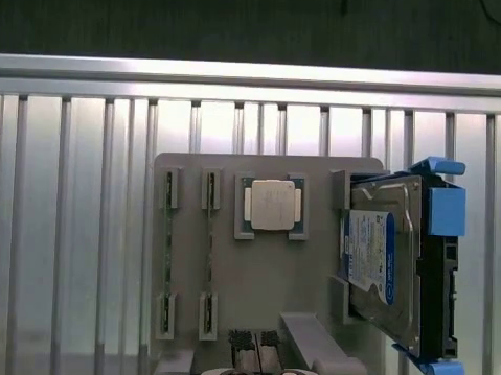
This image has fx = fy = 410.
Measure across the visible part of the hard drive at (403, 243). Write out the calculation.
True span ~ 10.3 cm
Edges: (403, 173), (403, 349)
Apparent span = 349 - 173 = 176 px
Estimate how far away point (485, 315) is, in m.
0.382
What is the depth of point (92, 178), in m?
0.376
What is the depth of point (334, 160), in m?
0.376
